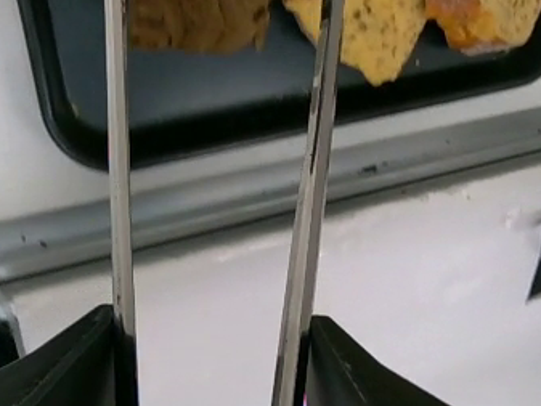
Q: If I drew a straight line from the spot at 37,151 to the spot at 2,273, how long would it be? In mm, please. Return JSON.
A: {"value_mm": 77}
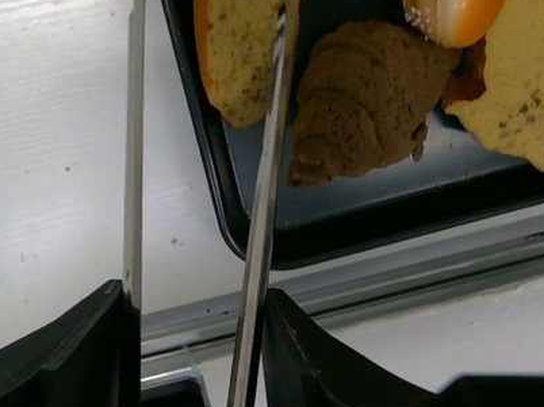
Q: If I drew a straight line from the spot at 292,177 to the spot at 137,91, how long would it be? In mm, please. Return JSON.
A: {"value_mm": 98}
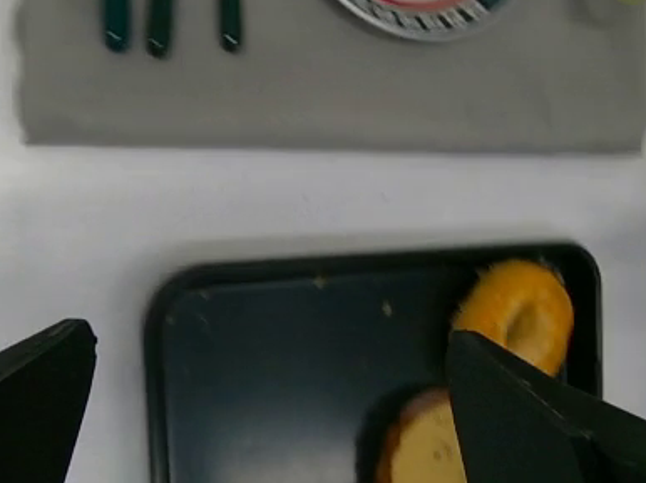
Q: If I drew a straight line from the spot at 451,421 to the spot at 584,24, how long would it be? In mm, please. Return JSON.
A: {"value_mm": 310}
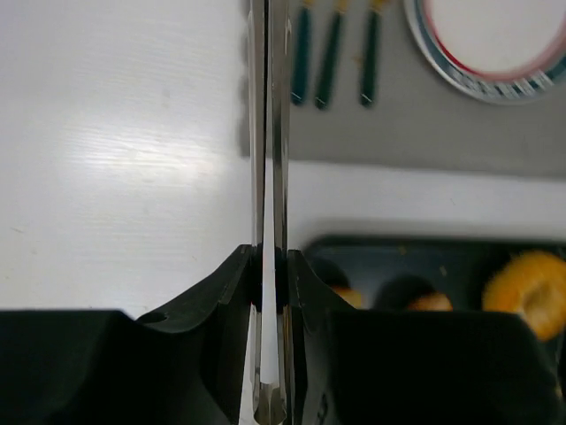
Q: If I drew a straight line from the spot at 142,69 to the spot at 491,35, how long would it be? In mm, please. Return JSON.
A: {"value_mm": 324}
